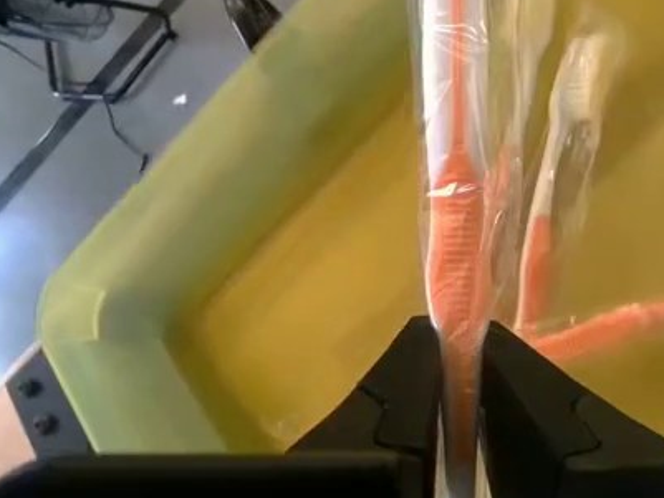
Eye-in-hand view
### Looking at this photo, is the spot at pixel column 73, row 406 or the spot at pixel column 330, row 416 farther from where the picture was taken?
The spot at pixel column 73, row 406 is farther.

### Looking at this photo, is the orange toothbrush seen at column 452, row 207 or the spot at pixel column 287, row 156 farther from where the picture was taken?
The spot at pixel column 287, row 156 is farther.

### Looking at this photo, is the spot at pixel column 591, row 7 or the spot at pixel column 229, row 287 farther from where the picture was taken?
The spot at pixel column 229, row 287 is farther.

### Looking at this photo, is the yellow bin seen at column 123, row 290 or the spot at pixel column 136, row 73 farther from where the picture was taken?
The spot at pixel column 136, row 73 is farther.

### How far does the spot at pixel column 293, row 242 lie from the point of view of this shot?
Maybe 22.8 cm.

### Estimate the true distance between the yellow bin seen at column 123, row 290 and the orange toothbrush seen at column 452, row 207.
approx 15.8 cm

